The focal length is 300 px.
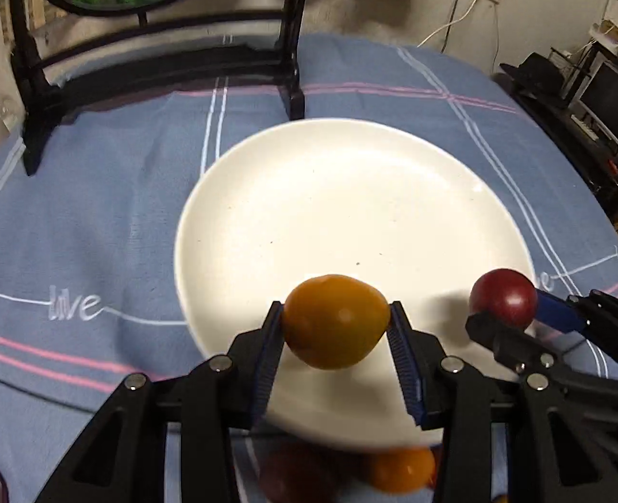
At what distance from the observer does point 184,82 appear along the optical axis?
31.6 centimetres

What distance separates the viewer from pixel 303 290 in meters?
0.108

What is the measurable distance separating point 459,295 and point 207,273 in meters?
0.174

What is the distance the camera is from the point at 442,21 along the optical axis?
0.749 metres

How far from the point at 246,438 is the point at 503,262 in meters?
0.225

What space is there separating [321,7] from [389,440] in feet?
3.474

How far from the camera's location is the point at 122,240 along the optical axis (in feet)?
0.634

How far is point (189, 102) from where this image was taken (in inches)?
11.62

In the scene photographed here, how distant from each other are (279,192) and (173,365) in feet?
0.480

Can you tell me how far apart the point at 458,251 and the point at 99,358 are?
0.272 metres

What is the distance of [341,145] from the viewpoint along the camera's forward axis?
0.811 feet

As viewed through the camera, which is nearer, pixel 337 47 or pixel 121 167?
pixel 121 167

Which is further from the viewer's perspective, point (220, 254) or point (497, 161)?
point (497, 161)

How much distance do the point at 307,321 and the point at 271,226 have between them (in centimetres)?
11.8

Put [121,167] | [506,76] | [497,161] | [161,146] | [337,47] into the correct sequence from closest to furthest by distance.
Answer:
[121,167] < [161,146] < [497,161] < [337,47] < [506,76]

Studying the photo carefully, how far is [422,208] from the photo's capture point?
0.236m

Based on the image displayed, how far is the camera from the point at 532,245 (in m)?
0.229

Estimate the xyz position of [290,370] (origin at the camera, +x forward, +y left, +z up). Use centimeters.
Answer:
(15.7, 1.1, -6.7)

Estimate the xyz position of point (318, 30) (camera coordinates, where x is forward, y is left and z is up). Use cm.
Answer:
(78.6, -1.4, 73.6)

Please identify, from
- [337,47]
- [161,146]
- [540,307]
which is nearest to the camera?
[540,307]

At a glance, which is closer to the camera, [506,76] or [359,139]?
[359,139]

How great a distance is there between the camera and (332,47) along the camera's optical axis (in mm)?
398

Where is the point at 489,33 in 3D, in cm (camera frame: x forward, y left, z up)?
(77.1, -70.4, 86.8)
